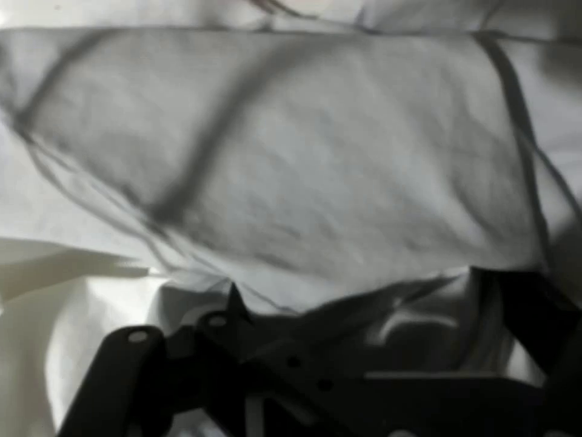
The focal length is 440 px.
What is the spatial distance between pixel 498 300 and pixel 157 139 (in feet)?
0.398

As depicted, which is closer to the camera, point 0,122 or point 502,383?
point 502,383

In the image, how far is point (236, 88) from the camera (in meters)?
0.142

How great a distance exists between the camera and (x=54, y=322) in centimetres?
16.9

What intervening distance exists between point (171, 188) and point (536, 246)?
116 millimetres

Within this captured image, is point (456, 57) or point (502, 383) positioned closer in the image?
point (502, 383)

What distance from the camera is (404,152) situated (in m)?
0.140

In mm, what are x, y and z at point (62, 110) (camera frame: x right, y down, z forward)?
(-72, -34, 142)

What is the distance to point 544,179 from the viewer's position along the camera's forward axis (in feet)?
0.461

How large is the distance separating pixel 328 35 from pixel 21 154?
10.7 centimetres

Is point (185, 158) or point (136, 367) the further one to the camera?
point (185, 158)

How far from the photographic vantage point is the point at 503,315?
14.5cm

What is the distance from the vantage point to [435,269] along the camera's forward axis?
13.6 centimetres

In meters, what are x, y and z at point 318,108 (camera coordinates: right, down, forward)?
(0.009, -0.035, 0.143)

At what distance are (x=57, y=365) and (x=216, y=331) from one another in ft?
0.311

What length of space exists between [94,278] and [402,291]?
4.37 inches

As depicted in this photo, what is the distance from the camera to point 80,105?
0.469ft

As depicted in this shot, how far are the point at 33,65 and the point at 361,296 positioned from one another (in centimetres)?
12.6

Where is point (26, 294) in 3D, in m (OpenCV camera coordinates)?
(-0.097, 0.028, 0.164)

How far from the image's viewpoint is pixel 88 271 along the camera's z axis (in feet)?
0.546

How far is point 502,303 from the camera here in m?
0.145
